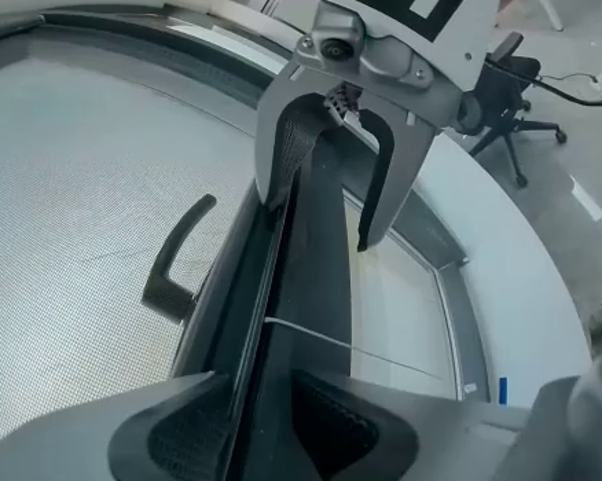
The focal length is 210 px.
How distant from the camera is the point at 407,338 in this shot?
1.375ft

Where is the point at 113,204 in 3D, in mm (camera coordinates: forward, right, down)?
(155, -184, -44)

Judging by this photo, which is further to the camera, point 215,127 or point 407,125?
point 215,127

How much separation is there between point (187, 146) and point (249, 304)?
0.28 metres

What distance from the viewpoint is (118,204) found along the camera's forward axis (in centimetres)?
15.9

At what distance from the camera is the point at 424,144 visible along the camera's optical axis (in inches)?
4.99

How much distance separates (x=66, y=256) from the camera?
0.341 ft

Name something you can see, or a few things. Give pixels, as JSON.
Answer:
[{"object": "bar", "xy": [287, 338]}, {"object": "thin white cord", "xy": [322, 336]}]

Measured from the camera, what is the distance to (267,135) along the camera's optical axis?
14.4 centimetres

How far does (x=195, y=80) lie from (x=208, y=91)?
1.29 inches

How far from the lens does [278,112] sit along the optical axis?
0.14m

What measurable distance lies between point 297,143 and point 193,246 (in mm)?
135

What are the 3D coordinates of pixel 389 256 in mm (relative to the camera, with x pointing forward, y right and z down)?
(535, 231, 37)

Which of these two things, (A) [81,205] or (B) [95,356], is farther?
(A) [81,205]

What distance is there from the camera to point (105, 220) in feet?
0.47

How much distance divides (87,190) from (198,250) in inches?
5.48

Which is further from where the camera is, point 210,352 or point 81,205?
point 81,205

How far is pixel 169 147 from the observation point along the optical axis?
0.25 meters
